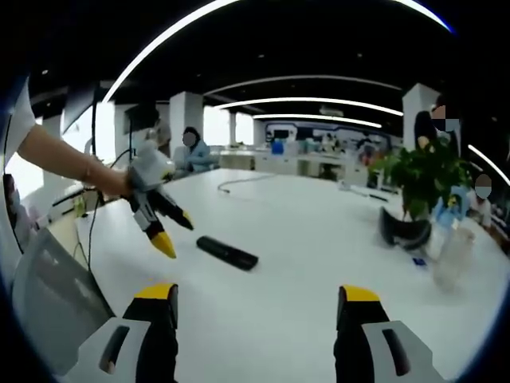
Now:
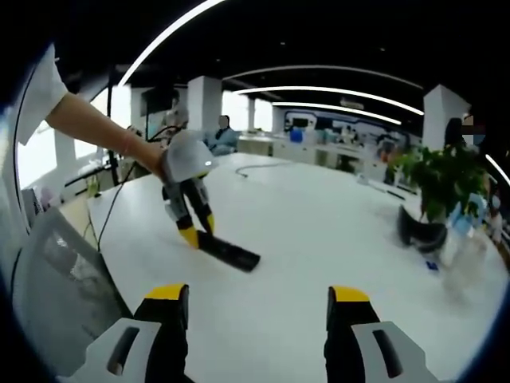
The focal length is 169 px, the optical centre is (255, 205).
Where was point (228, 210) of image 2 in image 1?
[212, 225]
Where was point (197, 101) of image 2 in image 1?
[179, 118]
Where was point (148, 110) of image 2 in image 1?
[131, 128]
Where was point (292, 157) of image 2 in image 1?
[275, 169]
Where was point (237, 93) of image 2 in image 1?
[218, 108]
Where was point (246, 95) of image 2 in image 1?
[227, 109]
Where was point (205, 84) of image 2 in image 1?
[187, 100]
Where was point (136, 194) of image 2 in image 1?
[122, 213]
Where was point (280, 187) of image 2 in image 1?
[262, 200]
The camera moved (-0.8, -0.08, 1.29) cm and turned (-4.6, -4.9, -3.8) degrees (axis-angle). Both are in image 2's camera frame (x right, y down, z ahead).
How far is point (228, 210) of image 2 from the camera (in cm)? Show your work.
Same point in image 1: (212, 225)
Lens distortion: small
Without the rotation = (212, 225) rotated by (4.6, 4.9, 3.8) degrees = (227, 209)
Parallax in x = 227 − 228 = -1 px, too small to triangulate
Depth ≈ 45.2 cm
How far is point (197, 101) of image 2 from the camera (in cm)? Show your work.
Same point in image 1: (179, 118)
Lens distortion: too large to triangulate
Depth ≈ 298.1 cm
